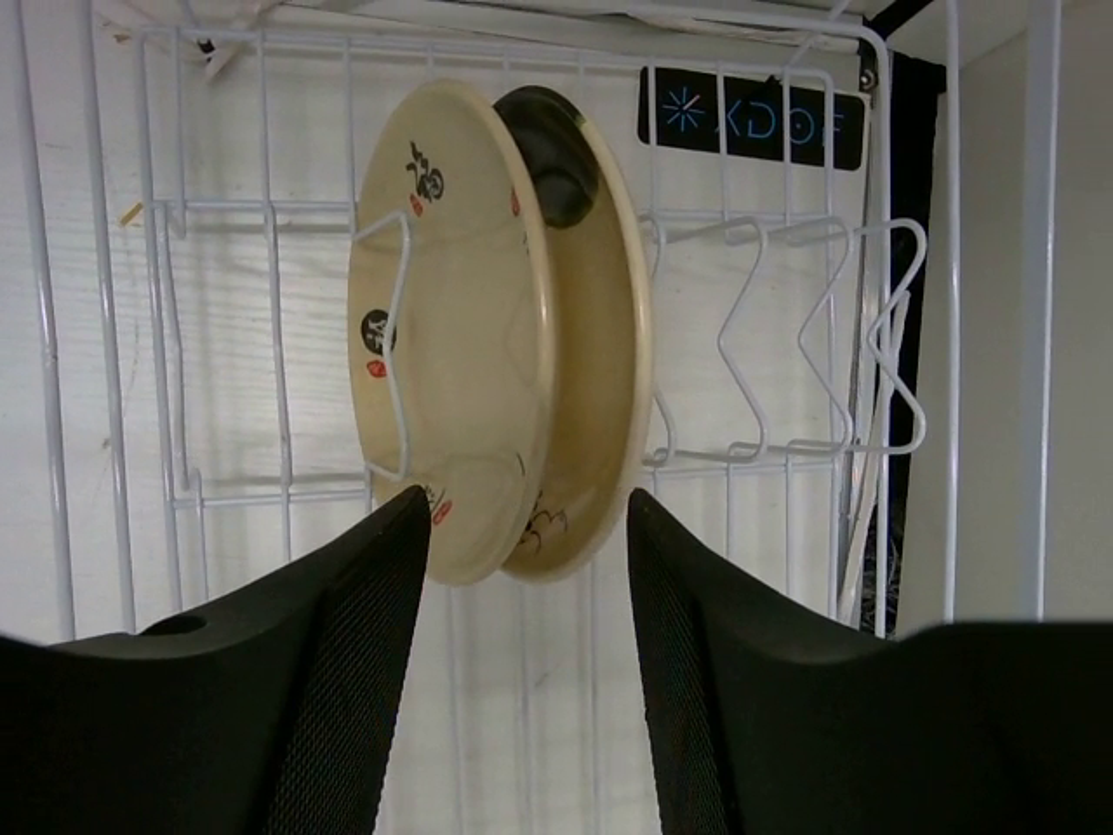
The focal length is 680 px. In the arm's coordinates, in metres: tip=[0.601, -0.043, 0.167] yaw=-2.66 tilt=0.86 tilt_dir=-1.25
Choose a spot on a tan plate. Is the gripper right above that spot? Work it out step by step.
Tan plate: pixel (473, 357)
Spot straight below the gripper: (518, 492)
Offset right in the picture ≈ -0.008 m
Offset up in the picture ≈ 0.036 m
Picture right, in the arm's axes = (cos(yaw), sin(yaw)) = (cos(-2.66), sin(-2.66)) = (-0.886, -0.463)
Picture up, in the arm's axes = (-sin(yaw), cos(yaw)) = (0.463, -0.886)
Move = offset right × picture right + offset up × picture up = -0.008 × (-0.886, -0.463) + 0.036 × (0.463, -0.886) = (0.024, -0.028) m
Goal = tip + move = (0.601, -0.043) + (0.024, -0.028) = (0.625, -0.071) m
Distance to move = √(0.024² + (-0.028)²) = 0.037 m
Lined up (within 0.02 m)? 0.037 ≥ 0.02, so no
